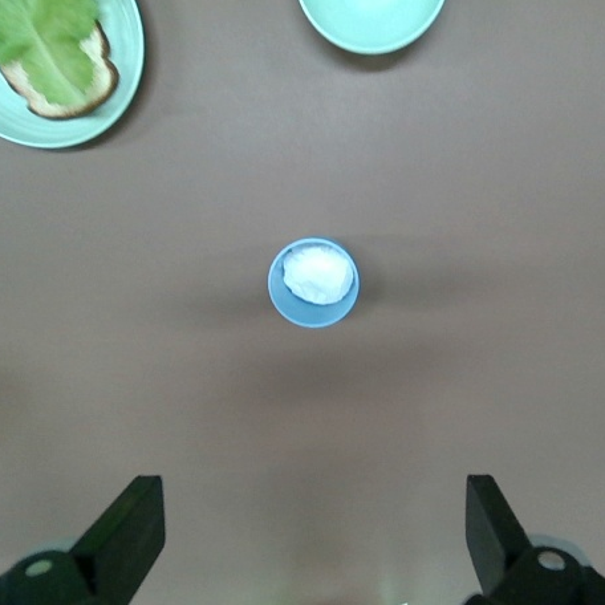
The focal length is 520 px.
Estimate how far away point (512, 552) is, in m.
0.11
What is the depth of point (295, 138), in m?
0.52
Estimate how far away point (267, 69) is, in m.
0.51
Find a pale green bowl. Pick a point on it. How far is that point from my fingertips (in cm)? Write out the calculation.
Where the fingertips would meet: pixel (316, 486), depth ~ 16.4 cm
Pale green bowl: pixel (369, 11), depth ~ 48.9 cm
Ahead = object depth - fingertip depth = 48.9 - 16.4 = 32.5 cm
Right of the fingertips ~ 3.0 cm
Down from the fingertips ~ -33.1 cm
Distance = sqrt(ahead**2 + right**2 + down**2) = sqrt(32.5**2 + 3.0**2 + (-33.1)**2) = 46.5 cm
